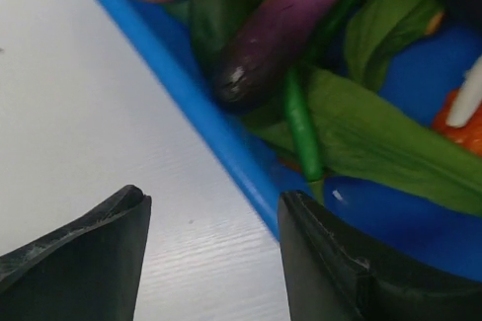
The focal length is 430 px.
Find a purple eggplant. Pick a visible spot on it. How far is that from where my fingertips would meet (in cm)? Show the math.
Where the fingertips would meet: pixel (210, 198), depth ≈ 14.9 cm
Purple eggplant: pixel (266, 46), depth ≈ 26.3 cm
Ahead = object depth - fingertip depth = 26.3 - 14.9 = 11.4 cm
Right of the fingertips ≈ 3.2 cm
Down from the fingertips ≈ -7.9 cm
Total distance = √(ahead² + right² + down²) = √(11.4² + 3.2² + (-7.9)²) = 14.2 cm
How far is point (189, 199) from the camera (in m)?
0.39
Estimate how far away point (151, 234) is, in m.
0.39
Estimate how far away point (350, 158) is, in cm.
28.8
